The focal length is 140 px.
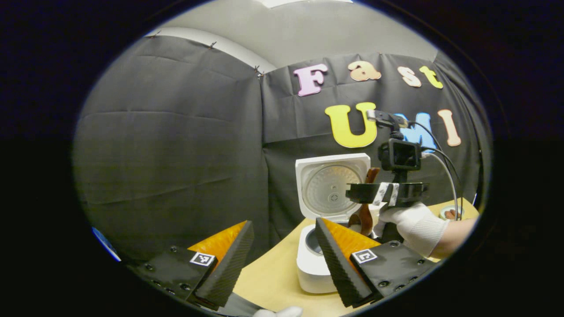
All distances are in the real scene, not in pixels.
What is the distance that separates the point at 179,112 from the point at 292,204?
1.059m

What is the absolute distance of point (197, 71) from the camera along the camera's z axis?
61.0 cm

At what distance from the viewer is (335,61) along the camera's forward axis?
896 mm

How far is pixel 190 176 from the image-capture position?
617mm

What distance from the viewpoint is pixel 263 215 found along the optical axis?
3.419ft

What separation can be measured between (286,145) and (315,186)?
65.3cm

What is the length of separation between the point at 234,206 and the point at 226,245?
850mm

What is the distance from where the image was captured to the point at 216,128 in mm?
784

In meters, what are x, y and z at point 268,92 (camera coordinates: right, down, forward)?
(-0.131, -0.724, 1.173)

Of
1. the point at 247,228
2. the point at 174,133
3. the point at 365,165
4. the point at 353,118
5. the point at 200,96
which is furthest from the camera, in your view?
the point at 353,118

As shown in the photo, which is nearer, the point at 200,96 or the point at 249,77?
the point at 200,96

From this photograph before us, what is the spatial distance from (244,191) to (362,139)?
905 millimetres

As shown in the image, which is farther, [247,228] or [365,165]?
[365,165]

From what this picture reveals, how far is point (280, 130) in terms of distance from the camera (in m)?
1.109

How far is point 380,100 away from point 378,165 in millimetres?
535

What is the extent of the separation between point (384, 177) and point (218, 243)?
1.005 m

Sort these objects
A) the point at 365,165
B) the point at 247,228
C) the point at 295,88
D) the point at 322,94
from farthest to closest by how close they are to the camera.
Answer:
the point at 295,88 > the point at 322,94 > the point at 365,165 > the point at 247,228

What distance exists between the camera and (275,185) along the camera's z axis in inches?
44.34

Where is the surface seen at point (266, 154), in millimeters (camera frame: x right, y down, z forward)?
(-127, -56, 1156)

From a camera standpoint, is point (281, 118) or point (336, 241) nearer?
point (336, 241)

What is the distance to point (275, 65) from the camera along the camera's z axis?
2542 millimetres

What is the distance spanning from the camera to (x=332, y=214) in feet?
1.657

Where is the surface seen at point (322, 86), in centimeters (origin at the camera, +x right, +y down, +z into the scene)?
(32.4, -67.9, 95.5)
